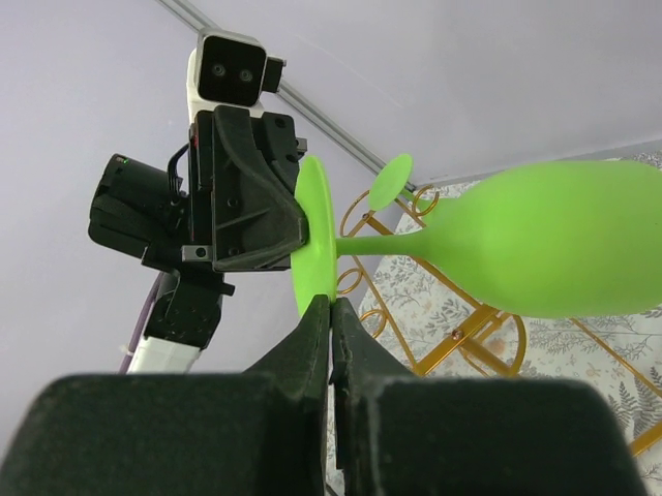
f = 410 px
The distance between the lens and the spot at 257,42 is 269 millimetres.
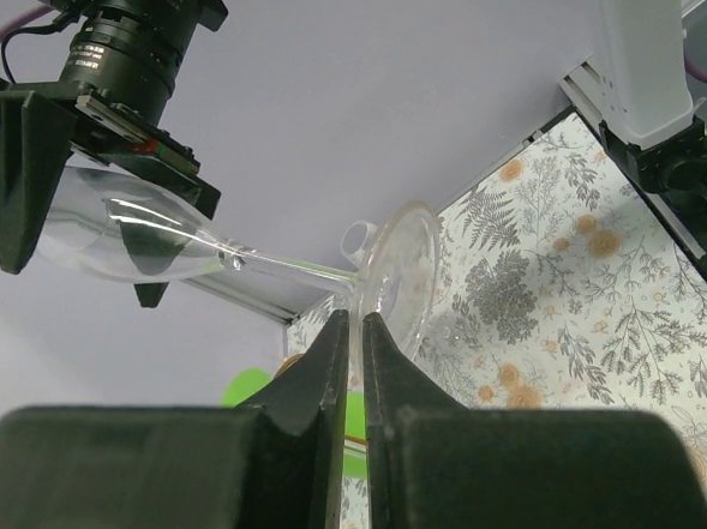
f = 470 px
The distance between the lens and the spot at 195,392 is 838 millimetres.
